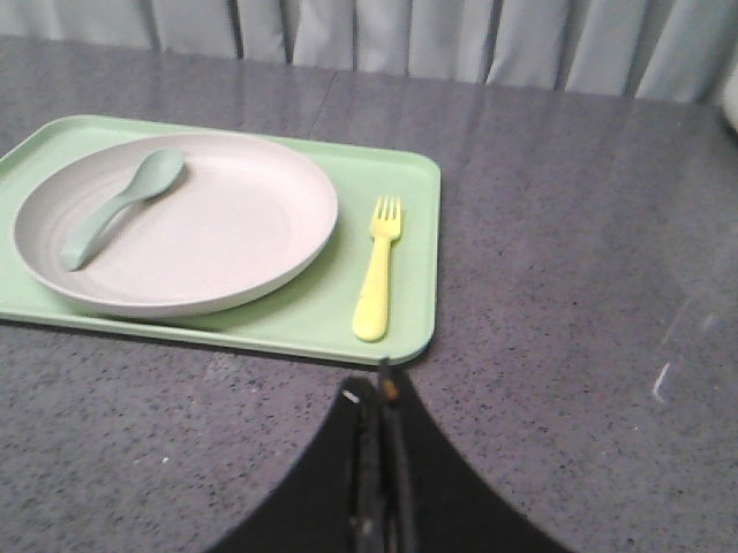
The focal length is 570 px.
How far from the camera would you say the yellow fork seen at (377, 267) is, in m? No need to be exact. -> 0.41 m.
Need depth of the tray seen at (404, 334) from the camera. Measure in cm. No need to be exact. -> 37 cm.
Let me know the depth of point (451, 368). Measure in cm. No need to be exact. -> 35 cm.
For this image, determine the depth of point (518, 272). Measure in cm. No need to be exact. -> 43 cm.
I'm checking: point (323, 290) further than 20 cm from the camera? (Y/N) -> Y.
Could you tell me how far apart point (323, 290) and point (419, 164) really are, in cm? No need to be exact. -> 20 cm.
